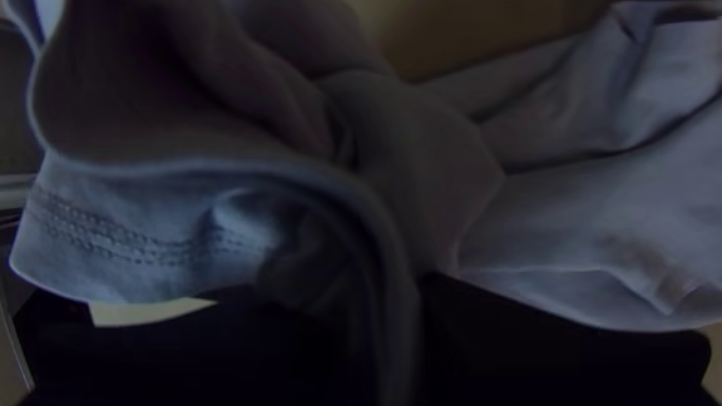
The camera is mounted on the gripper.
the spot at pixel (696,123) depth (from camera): 18.9 cm.
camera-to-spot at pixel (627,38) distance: 21.0 cm.
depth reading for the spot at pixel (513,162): 22.7 cm.
